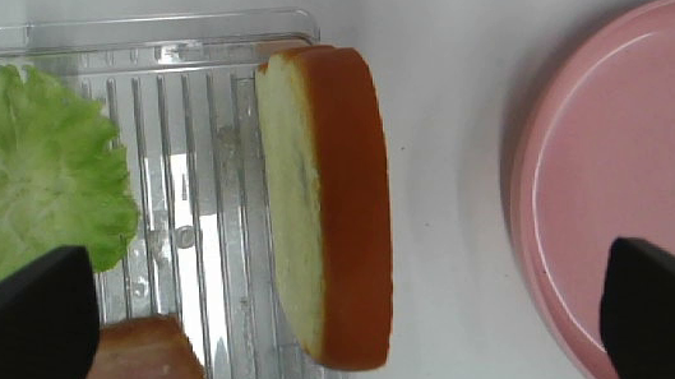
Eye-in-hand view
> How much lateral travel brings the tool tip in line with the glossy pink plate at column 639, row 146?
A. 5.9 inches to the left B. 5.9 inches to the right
B
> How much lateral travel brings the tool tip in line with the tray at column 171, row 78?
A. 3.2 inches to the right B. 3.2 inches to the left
B
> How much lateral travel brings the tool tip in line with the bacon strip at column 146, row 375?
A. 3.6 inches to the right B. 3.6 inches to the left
B
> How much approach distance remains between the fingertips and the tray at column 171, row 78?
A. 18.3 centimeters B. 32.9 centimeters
A
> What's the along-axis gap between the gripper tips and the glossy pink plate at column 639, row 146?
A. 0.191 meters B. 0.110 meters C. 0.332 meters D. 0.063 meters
A
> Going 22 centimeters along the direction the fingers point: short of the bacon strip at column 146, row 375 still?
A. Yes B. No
B
